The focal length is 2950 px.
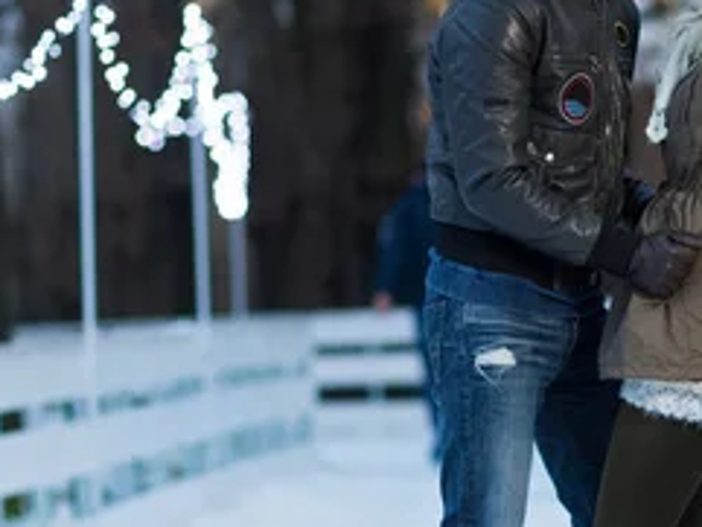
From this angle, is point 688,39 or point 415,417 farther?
point 415,417

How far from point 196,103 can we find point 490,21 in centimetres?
944

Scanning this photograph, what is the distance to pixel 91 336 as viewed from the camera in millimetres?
12743

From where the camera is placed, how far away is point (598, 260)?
5.37 meters

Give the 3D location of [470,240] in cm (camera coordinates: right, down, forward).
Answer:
(23, -4, 556)

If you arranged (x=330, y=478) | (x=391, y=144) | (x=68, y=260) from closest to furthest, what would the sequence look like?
(x=330, y=478) → (x=391, y=144) → (x=68, y=260)

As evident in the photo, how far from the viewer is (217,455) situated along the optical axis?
1545cm

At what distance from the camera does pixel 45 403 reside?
12.1 m

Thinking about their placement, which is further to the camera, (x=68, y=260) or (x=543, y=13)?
(x=68, y=260)

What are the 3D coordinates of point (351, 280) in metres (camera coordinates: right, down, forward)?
(0.00, 0.14, 24.20)

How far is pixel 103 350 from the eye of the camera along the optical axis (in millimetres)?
13195

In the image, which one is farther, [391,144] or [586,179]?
[391,144]

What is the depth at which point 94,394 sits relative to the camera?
12896mm

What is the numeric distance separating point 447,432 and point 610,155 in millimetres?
613

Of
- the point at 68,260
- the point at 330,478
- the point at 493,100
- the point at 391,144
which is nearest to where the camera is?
the point at 493,100

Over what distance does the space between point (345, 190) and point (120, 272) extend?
7.95 metres

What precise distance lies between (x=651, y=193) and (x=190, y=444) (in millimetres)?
9036

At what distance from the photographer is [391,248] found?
1606cm

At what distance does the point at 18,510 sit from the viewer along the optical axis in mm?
15263

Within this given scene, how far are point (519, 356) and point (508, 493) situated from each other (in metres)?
0.26

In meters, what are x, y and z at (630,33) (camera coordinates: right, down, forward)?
(0.55, -0.45, 5.80)

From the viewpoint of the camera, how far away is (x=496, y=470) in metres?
5.51

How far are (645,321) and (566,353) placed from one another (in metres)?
0.27
